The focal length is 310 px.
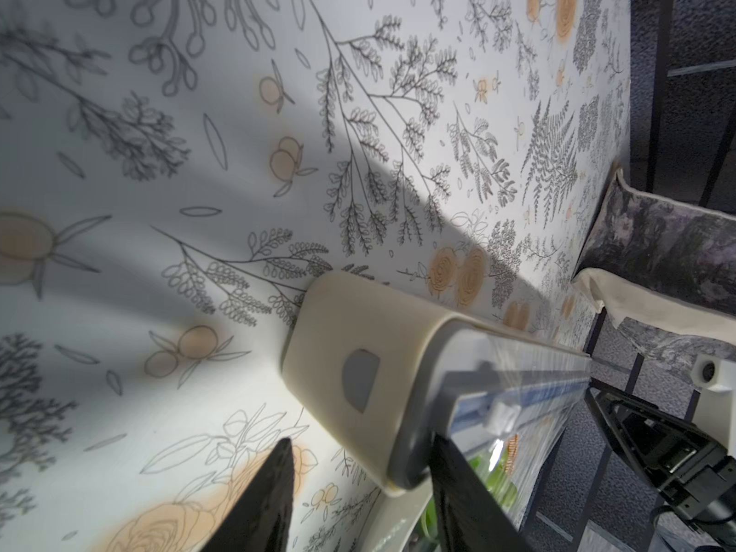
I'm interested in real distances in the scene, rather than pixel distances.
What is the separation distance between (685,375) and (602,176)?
0.343 metres

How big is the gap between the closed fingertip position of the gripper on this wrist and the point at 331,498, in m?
0.099

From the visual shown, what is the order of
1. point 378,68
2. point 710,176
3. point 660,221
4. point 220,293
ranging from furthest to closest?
point 710,176 → point 660,221 → point 378,68 → point 220,293

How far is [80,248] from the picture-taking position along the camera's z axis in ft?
0.236

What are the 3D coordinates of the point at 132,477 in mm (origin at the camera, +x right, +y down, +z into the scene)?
(-72, 58, 93)

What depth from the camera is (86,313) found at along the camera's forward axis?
0.248ft

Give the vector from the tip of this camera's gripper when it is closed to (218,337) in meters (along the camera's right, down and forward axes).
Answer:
(-0.047, -0.031, 0.006)

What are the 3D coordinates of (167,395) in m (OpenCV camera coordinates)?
(-0.062, 0.035, 0.094)

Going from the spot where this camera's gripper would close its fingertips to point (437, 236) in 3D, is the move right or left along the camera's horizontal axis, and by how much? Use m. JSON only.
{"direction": "right", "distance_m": 0.042}

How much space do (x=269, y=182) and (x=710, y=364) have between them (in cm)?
44.9

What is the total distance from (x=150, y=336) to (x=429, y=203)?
0.134m

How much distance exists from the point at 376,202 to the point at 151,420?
0.110 metres

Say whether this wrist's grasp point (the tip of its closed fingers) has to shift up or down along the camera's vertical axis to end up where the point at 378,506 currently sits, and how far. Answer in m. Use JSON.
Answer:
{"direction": "down", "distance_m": 0.088}

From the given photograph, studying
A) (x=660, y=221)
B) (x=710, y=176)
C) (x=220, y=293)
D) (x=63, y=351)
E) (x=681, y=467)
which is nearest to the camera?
(x=63, y=351)

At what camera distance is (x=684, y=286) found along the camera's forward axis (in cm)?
41.5

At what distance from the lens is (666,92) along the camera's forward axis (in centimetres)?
44.7

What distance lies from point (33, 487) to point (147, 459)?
0.080ft

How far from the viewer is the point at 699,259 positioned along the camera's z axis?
0.416m

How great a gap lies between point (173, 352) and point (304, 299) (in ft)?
0.151

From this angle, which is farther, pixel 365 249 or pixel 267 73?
pixel 365 249

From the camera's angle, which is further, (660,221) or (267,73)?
(660,221)

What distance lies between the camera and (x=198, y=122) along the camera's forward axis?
3.25 inches

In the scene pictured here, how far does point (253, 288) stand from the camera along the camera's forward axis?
0.106 metres

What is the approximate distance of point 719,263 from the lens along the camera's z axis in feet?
1.332

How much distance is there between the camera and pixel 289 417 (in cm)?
13.3

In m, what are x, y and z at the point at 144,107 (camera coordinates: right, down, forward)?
(-0.055, -0.038, 0.074)

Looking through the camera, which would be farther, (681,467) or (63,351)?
(681,467)
